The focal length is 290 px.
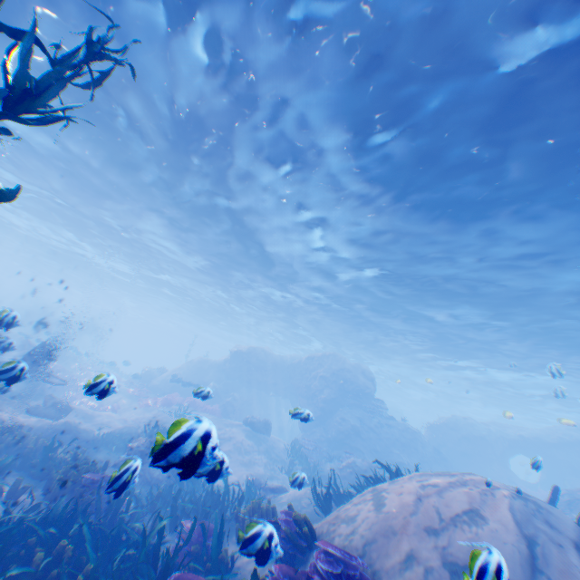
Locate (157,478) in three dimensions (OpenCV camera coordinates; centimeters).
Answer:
(-501, 710, 1095)

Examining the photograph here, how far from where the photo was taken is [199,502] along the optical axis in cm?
902

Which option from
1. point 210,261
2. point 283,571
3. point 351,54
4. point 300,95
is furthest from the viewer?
point 210,261

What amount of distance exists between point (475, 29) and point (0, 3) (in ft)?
28.4

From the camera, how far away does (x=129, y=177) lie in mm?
15922

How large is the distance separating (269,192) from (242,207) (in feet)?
7.75

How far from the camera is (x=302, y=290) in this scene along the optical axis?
23172mm

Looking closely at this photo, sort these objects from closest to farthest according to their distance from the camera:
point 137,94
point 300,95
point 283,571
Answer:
1. point 283,571
2. point 300,95
3. point 137,94

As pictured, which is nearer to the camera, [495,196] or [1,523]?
[1,523]

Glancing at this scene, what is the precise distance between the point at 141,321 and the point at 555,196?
72817 millimetres

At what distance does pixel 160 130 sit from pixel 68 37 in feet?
11.8

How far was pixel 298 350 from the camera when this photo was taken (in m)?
44.9

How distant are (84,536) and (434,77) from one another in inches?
522

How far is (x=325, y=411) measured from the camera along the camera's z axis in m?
24.1

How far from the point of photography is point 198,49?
8.76 metres

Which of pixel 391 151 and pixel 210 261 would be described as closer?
pixel 391 151

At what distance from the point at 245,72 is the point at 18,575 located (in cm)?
1257

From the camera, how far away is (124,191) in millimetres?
17438

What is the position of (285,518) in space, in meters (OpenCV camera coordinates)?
(-0.10, 4.80, 6.09)

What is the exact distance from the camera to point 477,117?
26.9 ft

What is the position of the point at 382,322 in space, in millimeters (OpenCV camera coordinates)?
(7778, 2694, 24281)

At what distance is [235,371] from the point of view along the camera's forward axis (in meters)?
28.3

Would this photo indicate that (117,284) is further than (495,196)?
Yes
